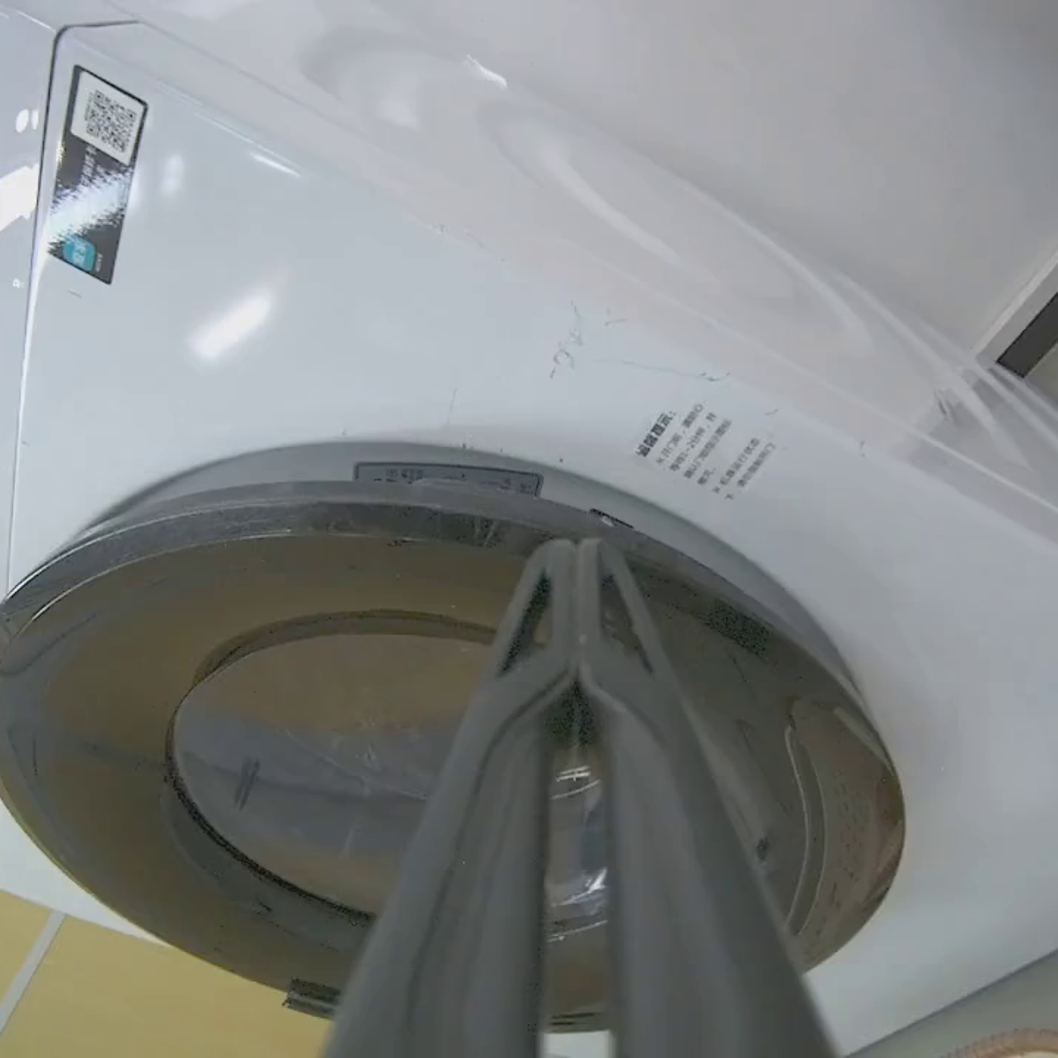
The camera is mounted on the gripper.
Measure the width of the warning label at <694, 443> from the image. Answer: That'd be about 0.028m.
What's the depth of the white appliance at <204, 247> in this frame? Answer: Estimated at 0.240m.
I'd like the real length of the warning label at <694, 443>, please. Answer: Estimated 0.046m.
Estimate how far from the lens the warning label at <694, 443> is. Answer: Somewhere near 0.271m.
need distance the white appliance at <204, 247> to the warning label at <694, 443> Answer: Approximately 0.183m.
